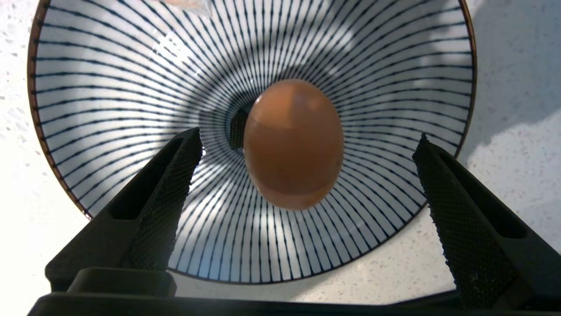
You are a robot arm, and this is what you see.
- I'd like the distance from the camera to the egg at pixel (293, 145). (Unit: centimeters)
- 10.9 cm.
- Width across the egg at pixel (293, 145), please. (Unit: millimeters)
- 41 mm.
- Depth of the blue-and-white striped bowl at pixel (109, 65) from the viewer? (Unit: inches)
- 4.6 in.
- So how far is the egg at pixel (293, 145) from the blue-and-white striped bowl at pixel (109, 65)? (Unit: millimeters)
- 84 mm.
